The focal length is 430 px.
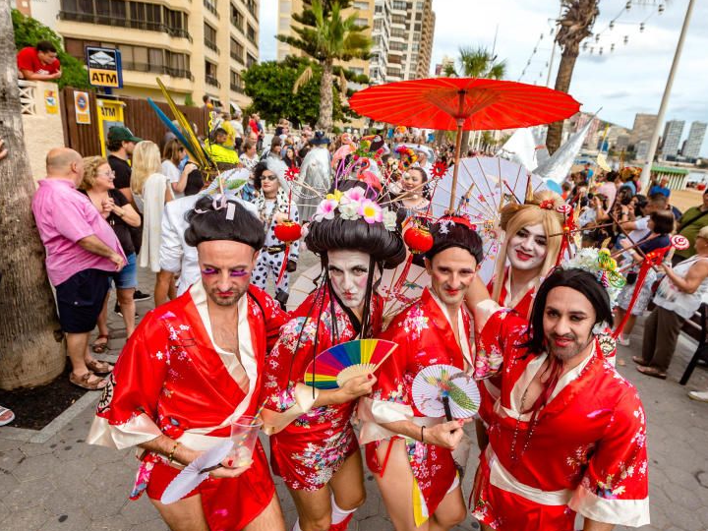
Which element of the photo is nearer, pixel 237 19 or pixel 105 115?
pixel 105 115

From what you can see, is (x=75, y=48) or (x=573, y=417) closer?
(x=573, y=417)

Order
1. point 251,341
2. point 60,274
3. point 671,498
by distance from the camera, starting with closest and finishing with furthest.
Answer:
1. point 251,341
2. point 671,498
3. point 60,274

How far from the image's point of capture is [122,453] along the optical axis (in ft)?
11.0

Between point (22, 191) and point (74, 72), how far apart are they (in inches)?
648

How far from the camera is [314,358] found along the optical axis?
1.80 metres

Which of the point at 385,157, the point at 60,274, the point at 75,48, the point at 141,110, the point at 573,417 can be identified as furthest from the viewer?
the point at 75,48

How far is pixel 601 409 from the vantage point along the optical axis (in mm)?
1650

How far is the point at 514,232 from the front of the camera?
2933 millimetres

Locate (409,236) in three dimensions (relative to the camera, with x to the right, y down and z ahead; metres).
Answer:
(0.26, -0.13, 1.97)

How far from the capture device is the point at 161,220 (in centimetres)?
469

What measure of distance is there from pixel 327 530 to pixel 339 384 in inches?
41.6

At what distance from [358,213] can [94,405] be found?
3344 mm

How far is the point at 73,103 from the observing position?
963 cm

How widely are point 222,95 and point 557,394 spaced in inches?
1672

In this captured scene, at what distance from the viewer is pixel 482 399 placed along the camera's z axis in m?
2.34

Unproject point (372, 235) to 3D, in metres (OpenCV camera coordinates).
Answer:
(0.09, -0.13, 1.89)

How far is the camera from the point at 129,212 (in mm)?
4754

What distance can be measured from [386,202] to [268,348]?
1148 millimetres

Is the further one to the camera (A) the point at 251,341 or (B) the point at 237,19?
(B) the point at 237,19

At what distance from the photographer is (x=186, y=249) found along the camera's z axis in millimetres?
4203

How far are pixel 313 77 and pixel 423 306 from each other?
34482 mm

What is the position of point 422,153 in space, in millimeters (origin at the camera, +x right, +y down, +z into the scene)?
(1381, -2210, 8438)
